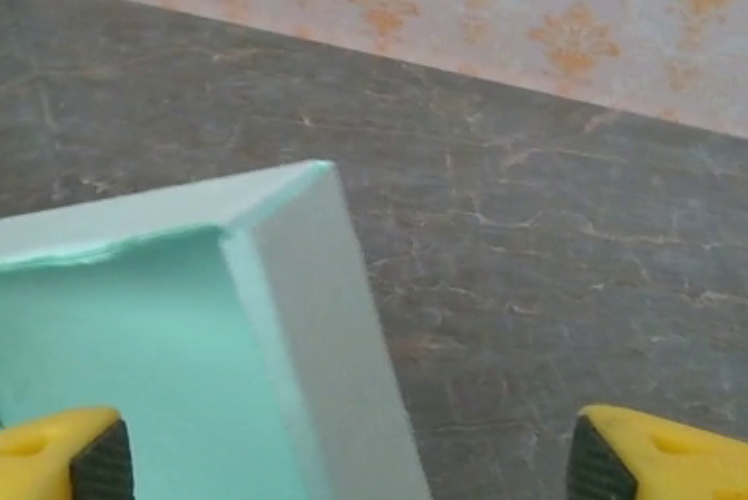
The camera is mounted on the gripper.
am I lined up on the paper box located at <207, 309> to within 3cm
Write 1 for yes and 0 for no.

0

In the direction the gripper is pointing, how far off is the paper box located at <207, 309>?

Something like 8.1cm.

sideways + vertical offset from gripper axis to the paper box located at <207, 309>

Move 3.5cm to the left and 4.2cm down.

